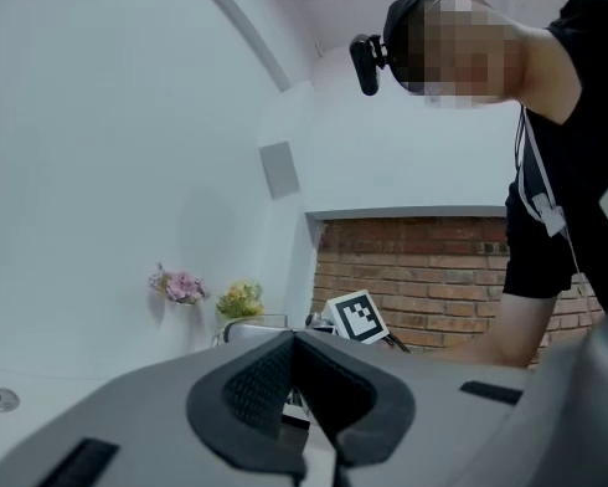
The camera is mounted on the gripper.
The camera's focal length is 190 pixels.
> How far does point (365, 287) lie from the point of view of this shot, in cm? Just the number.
73.7
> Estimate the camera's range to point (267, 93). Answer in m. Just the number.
0.777
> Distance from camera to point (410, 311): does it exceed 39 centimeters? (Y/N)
Y
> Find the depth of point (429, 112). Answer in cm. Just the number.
68.4
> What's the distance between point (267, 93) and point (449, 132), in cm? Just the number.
85.8
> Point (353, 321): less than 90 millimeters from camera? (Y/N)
N
